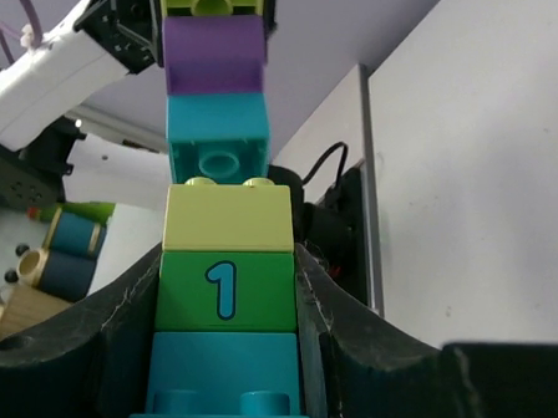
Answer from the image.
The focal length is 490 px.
Where along the depth axis is the spot at (x=472, y=24), counting from the camera?
Answer:
53.0 cm.
What's the range from the camera to the spot at (x=334, y=171)?
Answer:
70.1 cm.
So how far away from us is the spot at (x=380, y=225) in this picture?
Answer:
56.5 cm.
camera to the spot at (x=334, y=141) distance pls
Answer:
72.7 cm.
Is the spot at (x=373, y=352) set back farther from the camera than the spot at (x=277, y=156)?
Answer:
No.
